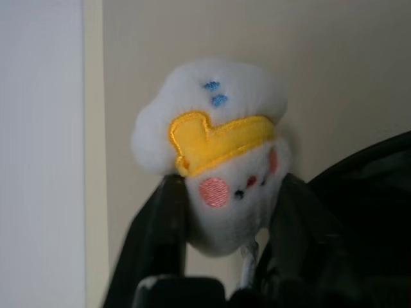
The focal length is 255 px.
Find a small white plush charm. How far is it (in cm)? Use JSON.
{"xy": [216, 155], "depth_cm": 7.3}
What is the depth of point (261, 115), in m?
0.08
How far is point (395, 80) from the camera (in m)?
0.08
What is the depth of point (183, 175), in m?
0.08
